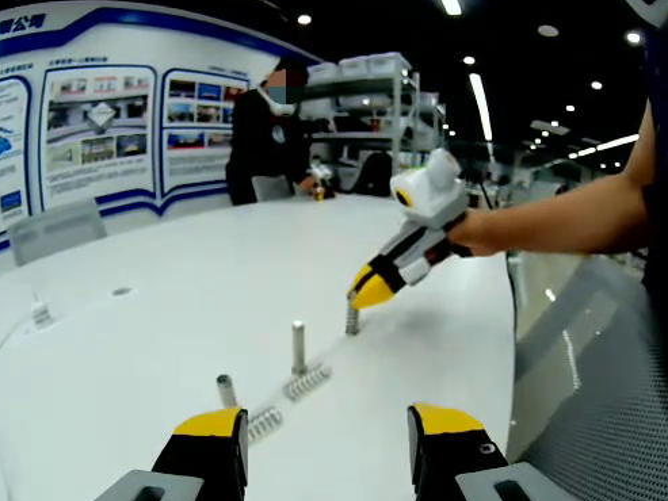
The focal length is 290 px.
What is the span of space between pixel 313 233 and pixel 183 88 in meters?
2.09

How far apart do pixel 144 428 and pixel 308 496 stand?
0.15 m

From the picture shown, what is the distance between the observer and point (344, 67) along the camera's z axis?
2.30 meters

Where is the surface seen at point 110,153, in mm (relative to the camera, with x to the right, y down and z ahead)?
(-1612, -759, 1547)

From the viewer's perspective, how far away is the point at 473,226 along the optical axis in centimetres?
30.1

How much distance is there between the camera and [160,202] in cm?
204.8

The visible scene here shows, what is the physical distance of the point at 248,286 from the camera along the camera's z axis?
470 mm

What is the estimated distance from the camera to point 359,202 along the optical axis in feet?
5.10

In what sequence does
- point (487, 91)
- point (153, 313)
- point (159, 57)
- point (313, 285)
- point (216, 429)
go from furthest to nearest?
point (487, 91) → point (159, 57) → point (313, 285) → point (153, 313) → point (216, 429)

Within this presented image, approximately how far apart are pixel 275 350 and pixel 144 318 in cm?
21.2

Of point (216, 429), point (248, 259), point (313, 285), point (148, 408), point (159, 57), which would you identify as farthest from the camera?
point (159, 57)

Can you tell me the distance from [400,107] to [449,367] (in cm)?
219.6

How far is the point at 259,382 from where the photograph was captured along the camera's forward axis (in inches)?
10.09

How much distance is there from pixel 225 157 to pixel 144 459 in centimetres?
275.4

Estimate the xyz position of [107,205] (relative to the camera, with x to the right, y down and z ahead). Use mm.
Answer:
(-1664, -382, 1629)

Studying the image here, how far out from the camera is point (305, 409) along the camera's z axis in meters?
0.23

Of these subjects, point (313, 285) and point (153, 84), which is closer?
point (313, 285)

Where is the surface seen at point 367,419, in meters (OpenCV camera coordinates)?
(0.031, 0.146, 0.218)

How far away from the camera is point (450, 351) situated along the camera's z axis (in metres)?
0.32

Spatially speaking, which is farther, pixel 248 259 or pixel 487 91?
pixel 487 91

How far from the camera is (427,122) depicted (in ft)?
10.18

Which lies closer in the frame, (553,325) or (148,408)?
(148,408)

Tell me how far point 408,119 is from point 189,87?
2.07 meters
